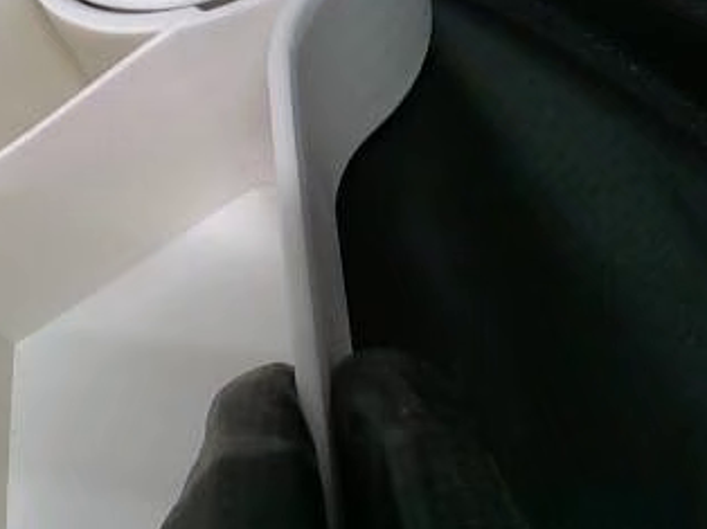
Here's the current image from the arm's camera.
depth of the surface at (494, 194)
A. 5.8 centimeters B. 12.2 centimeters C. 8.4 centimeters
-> B. 12.2 centimeters
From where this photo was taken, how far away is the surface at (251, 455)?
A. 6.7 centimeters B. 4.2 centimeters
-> A. 6.7 centimeters
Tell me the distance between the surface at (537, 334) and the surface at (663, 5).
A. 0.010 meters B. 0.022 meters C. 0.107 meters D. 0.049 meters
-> D. 0.049 meters
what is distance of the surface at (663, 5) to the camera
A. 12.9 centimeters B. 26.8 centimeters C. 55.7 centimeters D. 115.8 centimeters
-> A. 12.9 centimeters
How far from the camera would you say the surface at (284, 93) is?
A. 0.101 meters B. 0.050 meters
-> A. 0.101 meters
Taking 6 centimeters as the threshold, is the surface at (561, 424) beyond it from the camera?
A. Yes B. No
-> A. Yes
